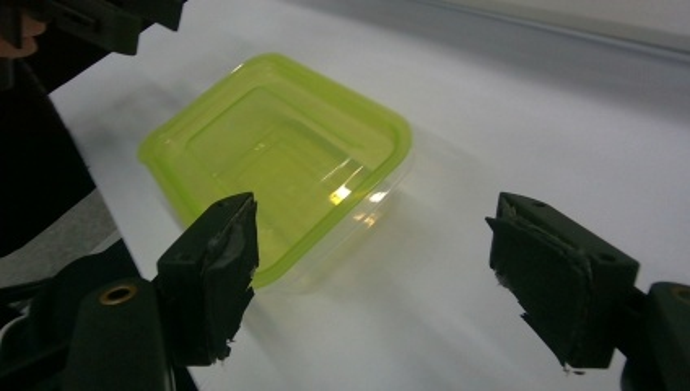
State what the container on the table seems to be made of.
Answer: It seems to be made of plastic.
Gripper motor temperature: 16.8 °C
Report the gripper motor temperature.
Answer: The gripper motor temperature is 16.8 °C.
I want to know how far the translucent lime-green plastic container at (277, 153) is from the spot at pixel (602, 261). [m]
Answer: Approximately 0.218 meters.
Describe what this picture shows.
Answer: A clear container with a translucent lime-green lid sits on a white table, with the dark, worn fingers of a gripper in the foreground.
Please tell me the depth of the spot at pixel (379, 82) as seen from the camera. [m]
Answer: Approximately 0.270 meters.
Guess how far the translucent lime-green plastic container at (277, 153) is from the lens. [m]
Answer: Approximately 0.256 meters.
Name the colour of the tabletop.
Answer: The tabletop is white.
